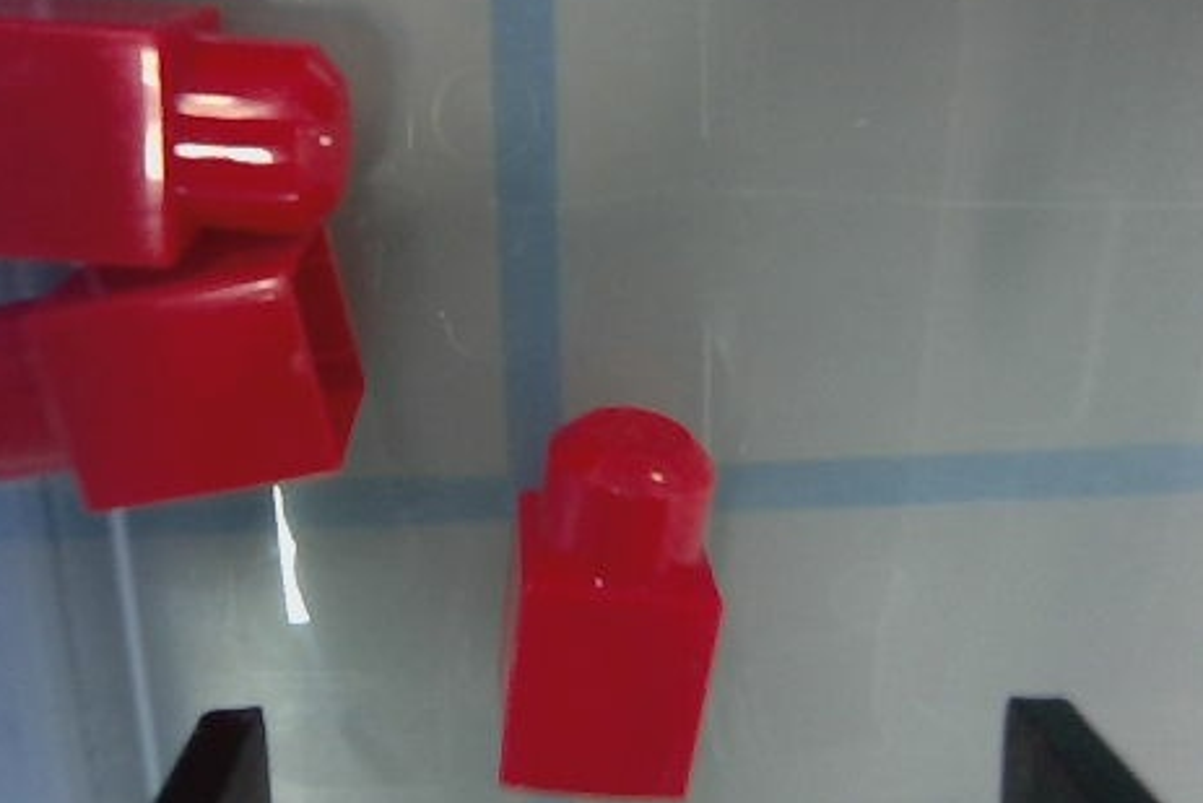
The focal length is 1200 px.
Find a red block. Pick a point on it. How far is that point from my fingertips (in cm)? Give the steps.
Where the fingertips would meet: at (627, 730), depth ≈ 16.0 cm
Red block: at (617, 606), depth ≈ 17.9 cm
Ahead = object depth − fingertip depth = 17.9 − 16.0 = 1.9 cm
Right of the fingertips ≈ 0.0 cm
Down from the fingertips ≈ -1.2 cm
Distance = √(ahead² + right² + down²) = √(1.9² + 0.0² + (-1.2)²) = 2.2 cm
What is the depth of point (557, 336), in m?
0.203
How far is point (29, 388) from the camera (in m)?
0.167
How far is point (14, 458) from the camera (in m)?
0.172
